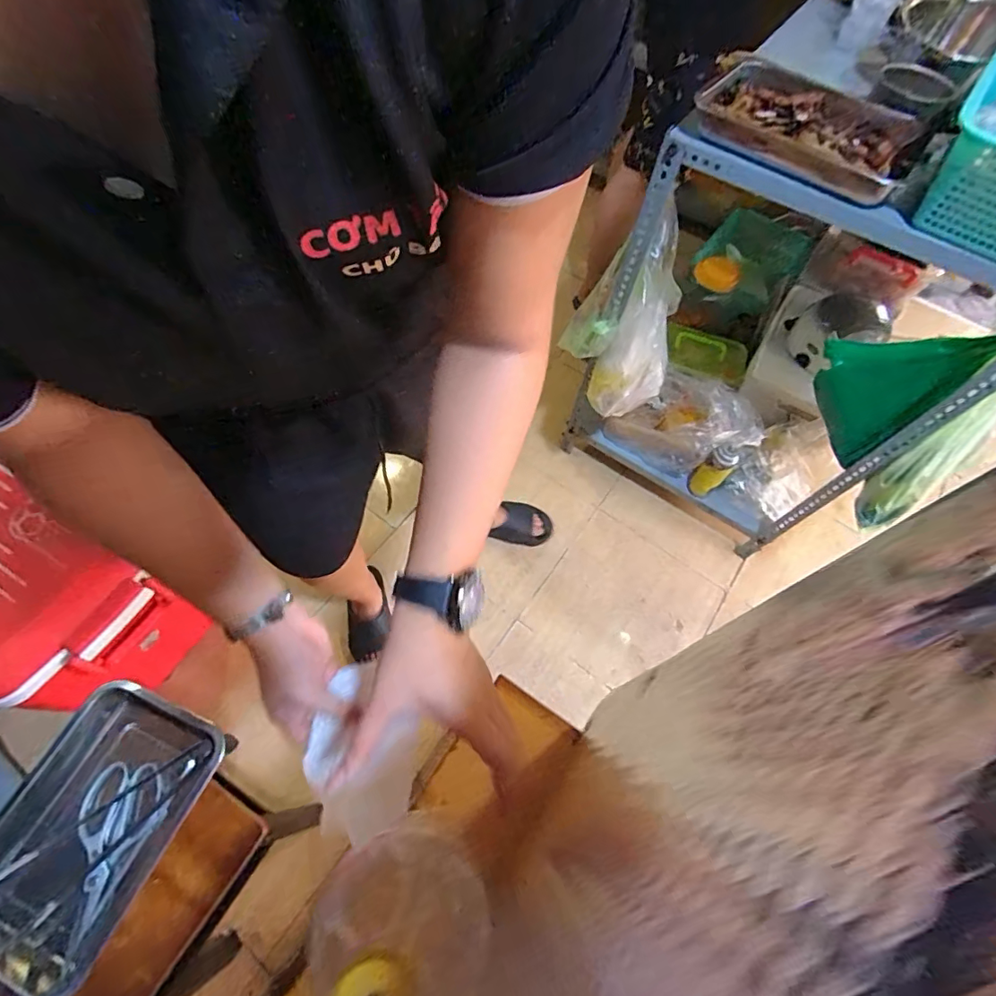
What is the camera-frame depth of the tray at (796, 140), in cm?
72.1
